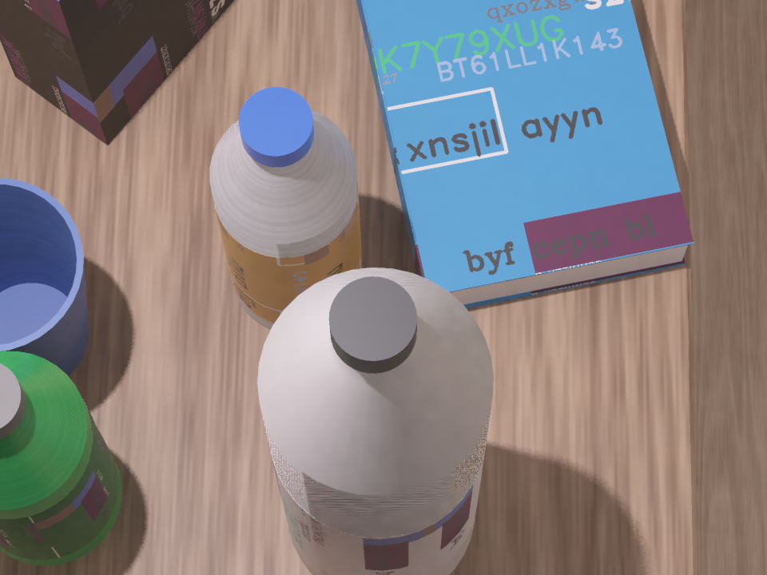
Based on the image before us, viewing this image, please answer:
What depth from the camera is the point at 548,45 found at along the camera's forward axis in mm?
1106

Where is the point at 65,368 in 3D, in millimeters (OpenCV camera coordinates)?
(-150, 38, 1072)

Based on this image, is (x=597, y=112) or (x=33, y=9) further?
(x=597, y=112)

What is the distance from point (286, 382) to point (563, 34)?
0.344 meters

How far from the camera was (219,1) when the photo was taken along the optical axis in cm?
113.3

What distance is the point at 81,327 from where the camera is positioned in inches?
41.17

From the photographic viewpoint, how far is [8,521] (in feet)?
3.178

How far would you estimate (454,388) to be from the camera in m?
0.821

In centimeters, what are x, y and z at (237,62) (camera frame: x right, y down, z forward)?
(-7.3, -11.2, 114.0)

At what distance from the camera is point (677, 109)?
3.709ft

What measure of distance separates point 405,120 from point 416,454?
12.01 inches

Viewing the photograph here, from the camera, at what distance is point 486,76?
1101 millimetres

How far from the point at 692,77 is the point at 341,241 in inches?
43.74

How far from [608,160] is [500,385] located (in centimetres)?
11.9

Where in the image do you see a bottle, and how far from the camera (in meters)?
(284, 201), 0.948 meters

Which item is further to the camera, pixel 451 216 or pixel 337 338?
pixel 451 216

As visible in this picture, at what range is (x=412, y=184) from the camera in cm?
108.4

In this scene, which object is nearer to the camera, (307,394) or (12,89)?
(307,394)
